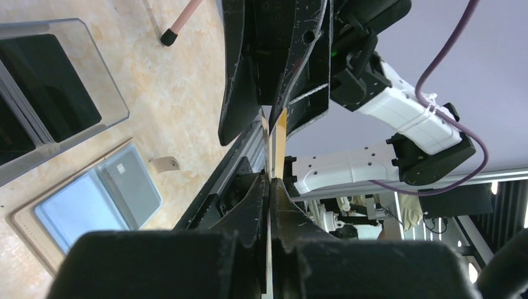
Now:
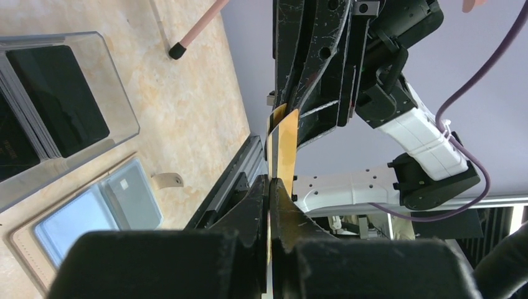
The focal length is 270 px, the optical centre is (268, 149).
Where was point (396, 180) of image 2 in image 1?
[395, 157]
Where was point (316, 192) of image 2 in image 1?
[315, 172]
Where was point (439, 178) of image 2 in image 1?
[433, 152]
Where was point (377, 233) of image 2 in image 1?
[384, 213]
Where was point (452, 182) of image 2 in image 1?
[448, 155]
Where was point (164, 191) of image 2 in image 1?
[163, 175]
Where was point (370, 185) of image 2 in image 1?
[369, 163]
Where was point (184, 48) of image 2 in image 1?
[175, 34]
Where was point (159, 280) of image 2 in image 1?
on the gripper
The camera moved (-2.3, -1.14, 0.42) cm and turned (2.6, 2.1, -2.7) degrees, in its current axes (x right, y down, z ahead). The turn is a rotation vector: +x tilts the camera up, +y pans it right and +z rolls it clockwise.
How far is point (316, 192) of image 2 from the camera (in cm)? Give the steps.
Same point in image 1: (315, 172)
Lens distortion: small
With the camera's turn undone = (315, 172) rotated by (-2.6, -2.1, 2.7) degrees = (304, 186)
Disparity in x = 304 - 316 = -12 px
Pixels from centre = 304 - 268 = 36 px
Depth = (focal length · move right - pixels from centre · move ahead) / disparity = (270 · (-2.3) - 36 · 0.42) / (-12) = (-621 - 15.12) / (-12) = -636.12 / (-12) = 53.0 cm
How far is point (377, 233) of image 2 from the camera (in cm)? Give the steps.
Same point in image 1: (384, 213)
Lens distortion: small
With the camera's turn undone = (384, 213) rotated by (-2.6, -2.1, 2.7) degrees = (370, 230)
Disparity in x = 370 - 377 = -7 px, too small to triangulate
Estimated depth ≈ 108.7 cm
